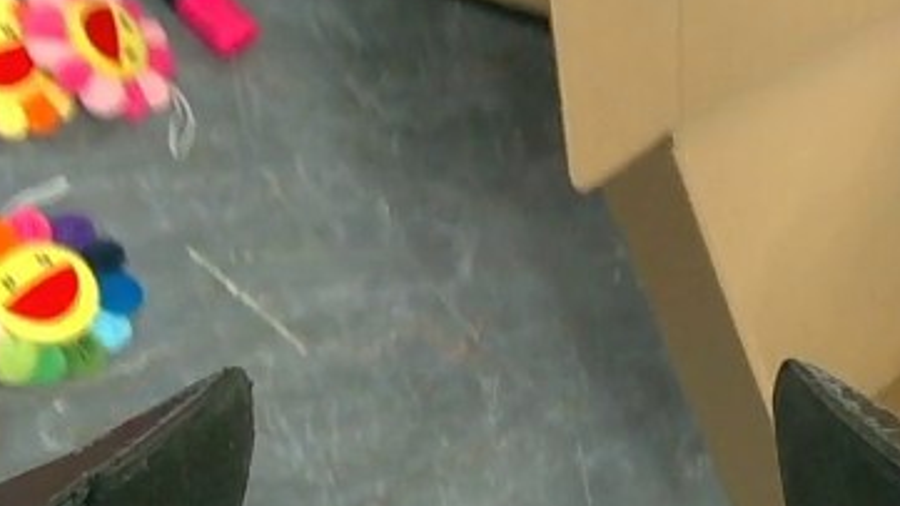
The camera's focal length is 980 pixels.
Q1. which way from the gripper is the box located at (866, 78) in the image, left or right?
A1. right

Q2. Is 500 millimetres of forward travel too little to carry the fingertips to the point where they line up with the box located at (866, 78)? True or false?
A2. False

